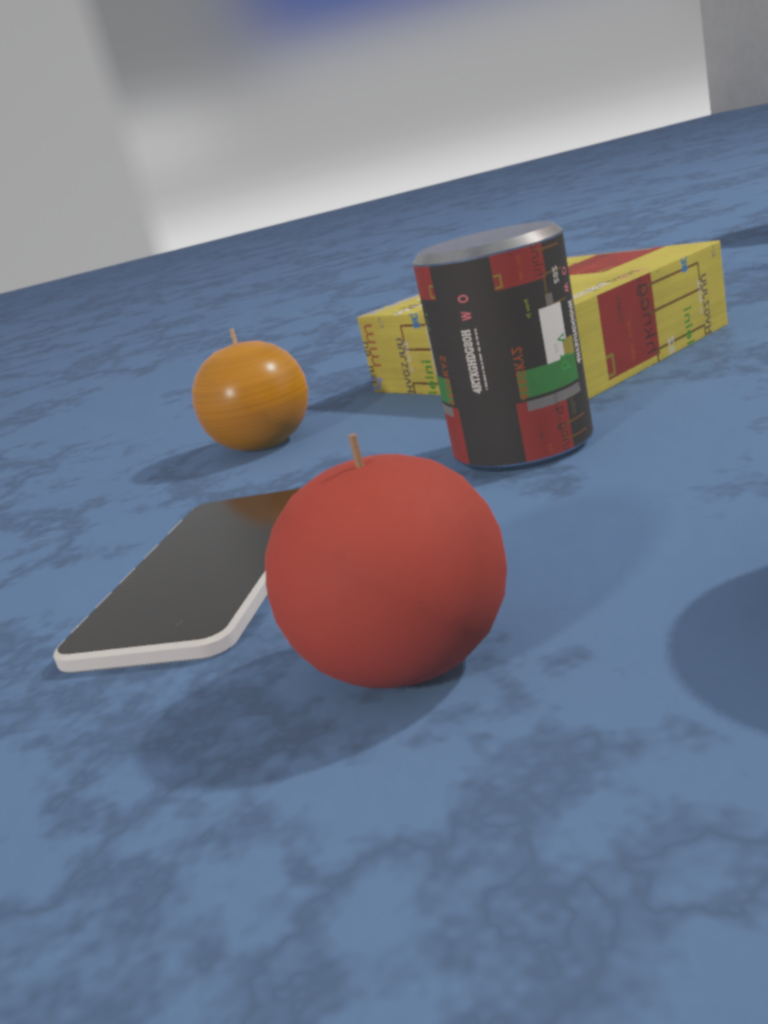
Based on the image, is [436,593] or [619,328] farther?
[619,328]

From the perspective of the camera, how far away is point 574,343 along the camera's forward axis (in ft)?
1.462

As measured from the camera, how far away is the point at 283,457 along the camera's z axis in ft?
1.888

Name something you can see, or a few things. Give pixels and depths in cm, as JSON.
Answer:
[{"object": "can", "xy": [506, 346], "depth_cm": 42.9}]

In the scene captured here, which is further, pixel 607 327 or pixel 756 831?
pixel 607 327

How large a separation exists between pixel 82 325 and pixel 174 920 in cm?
171.6

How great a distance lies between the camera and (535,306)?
1.394 ft

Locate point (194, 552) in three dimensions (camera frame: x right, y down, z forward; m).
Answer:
(-0.089, 0.019, 0.428)

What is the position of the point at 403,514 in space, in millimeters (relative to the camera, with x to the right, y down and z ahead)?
(6, 1, 260)

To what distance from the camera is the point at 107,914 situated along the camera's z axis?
22.6 centimetres

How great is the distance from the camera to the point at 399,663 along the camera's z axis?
0.867 feet

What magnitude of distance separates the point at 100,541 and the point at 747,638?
13.78 inches

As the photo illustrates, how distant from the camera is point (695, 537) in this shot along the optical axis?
0.343 metres

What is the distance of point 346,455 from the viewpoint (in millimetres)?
548

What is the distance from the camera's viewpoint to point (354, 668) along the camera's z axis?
268 mm

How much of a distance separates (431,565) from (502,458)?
0.203 metres

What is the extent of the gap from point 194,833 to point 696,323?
0.487 meters

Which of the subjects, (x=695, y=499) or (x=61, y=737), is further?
(x=695, y=499)
